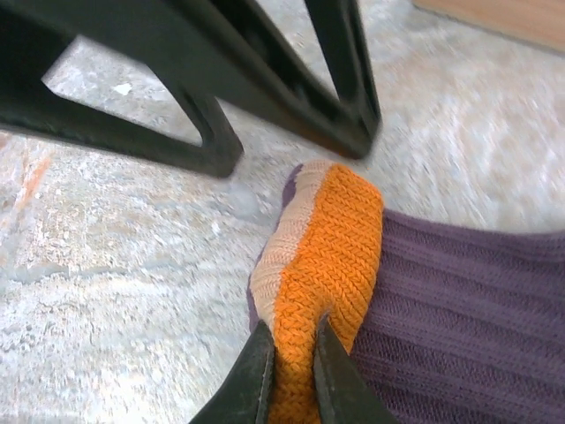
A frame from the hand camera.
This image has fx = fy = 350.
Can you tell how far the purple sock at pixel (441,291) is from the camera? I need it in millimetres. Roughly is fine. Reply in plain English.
The purple sock at pixel (441,291) sits about 113 millimetres away.
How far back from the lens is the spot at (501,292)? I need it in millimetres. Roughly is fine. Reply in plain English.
It's about 110 millimetres away.
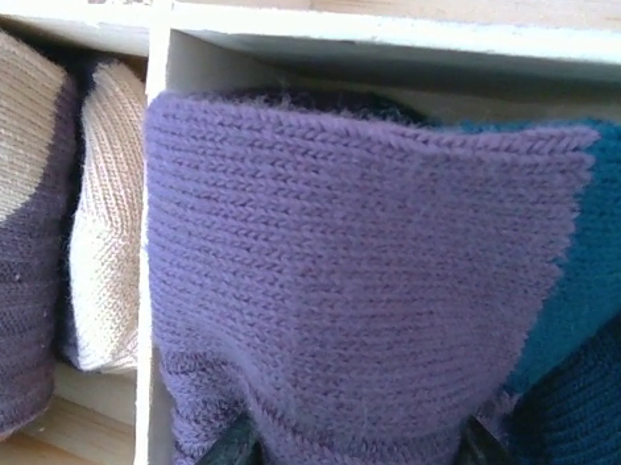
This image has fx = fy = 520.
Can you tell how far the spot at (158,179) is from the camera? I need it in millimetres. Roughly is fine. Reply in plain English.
The spot at (158,179) sits about 71 millimetres away.
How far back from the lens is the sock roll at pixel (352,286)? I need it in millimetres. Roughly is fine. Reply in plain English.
It's about 59 millimetres away.
